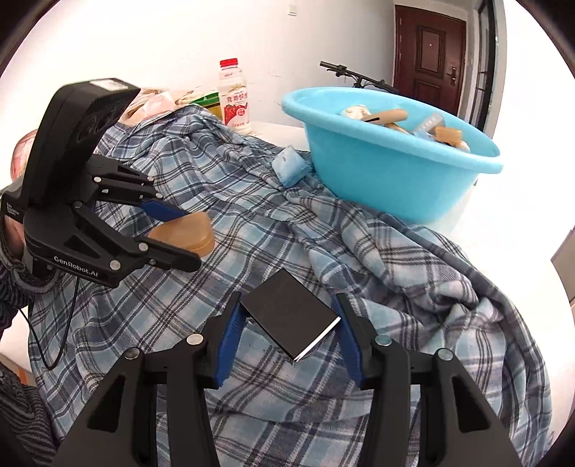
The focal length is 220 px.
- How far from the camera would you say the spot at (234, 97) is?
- 0.398m
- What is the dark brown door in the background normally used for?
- Going in and out of a room
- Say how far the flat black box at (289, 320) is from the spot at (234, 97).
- 0.473m
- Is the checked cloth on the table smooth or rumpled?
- The checked cloth is rumpled.
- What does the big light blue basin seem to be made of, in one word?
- Plastic
